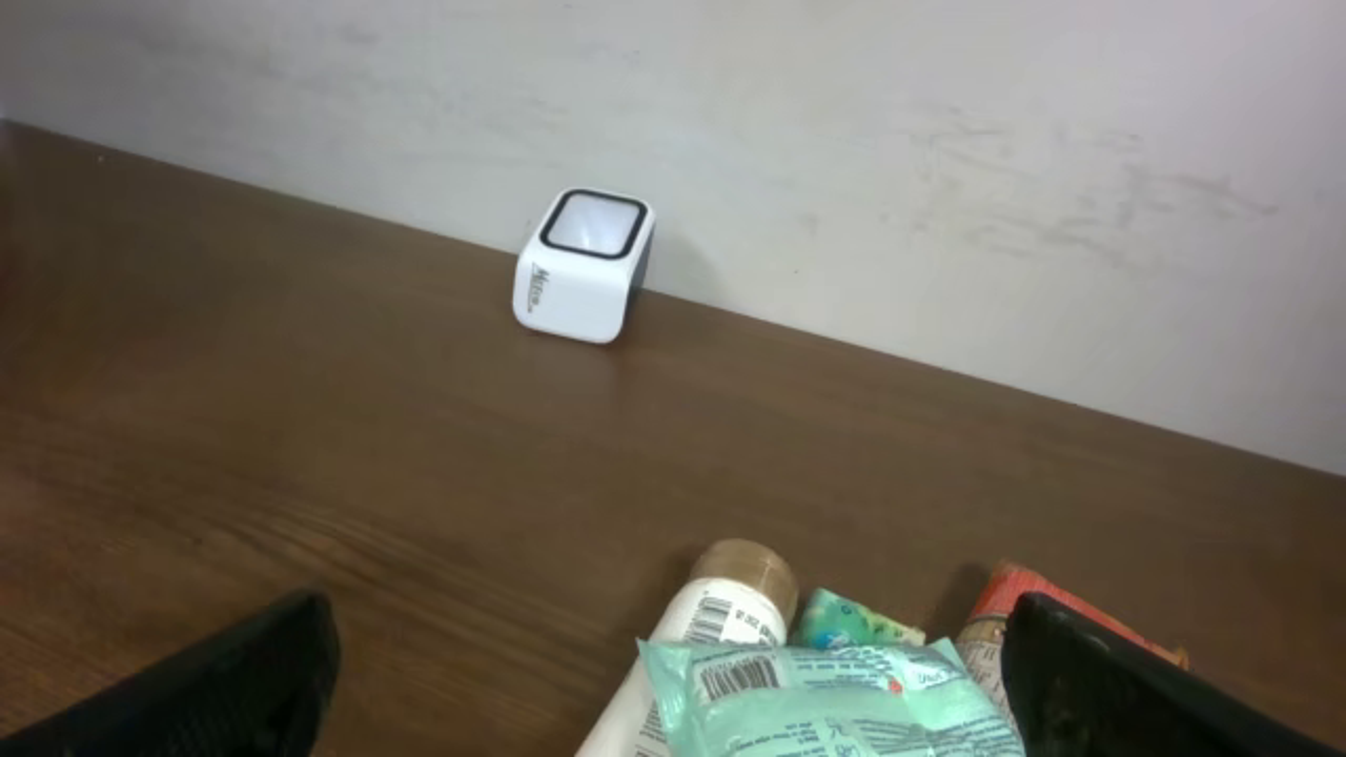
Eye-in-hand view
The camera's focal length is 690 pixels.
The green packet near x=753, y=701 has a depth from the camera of 202 mm.
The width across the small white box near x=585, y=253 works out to 94 mm.
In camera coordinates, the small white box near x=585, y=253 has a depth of 538 mm.
